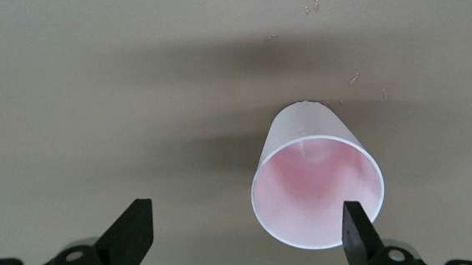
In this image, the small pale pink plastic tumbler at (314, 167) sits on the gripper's right.
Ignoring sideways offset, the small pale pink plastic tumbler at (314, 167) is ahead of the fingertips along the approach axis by 9.2 cm.
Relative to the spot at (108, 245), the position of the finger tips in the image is higher.
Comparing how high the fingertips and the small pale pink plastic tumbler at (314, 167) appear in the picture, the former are lower.
